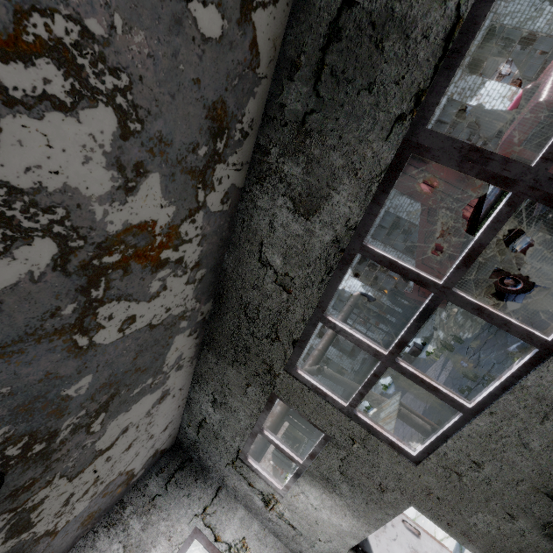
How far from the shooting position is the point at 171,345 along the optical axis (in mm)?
4936

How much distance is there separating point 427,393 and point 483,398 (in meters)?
11.1

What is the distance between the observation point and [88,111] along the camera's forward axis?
204cm

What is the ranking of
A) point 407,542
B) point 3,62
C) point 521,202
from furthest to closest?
point 407,542
point 521,202
point 3,62

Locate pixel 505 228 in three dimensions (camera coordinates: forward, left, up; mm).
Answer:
(10632, -8663, 1831)

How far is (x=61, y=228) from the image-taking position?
2313 millimetres

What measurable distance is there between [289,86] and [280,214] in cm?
157

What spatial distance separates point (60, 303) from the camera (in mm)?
2664

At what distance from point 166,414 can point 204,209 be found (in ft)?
16.7

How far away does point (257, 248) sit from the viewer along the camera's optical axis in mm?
4482

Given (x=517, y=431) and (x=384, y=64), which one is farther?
(x=517, y=431)

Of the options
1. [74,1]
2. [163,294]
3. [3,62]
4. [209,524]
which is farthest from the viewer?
[209,524]

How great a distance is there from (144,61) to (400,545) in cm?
926

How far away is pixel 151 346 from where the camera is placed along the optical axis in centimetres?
440

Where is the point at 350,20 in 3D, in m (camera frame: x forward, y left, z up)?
(2.94, -0.78, 2.69)

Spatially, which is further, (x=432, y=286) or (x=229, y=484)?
(x=229, y=484)

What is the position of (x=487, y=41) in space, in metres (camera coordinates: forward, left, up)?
(30.72, -23.20, 25.82)

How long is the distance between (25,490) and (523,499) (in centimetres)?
652

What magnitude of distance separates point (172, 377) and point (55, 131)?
483 cm

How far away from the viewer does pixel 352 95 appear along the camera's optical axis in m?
3.15

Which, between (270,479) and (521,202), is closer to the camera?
(521,202)

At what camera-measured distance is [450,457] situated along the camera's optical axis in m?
4.02

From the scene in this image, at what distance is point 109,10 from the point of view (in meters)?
1.84
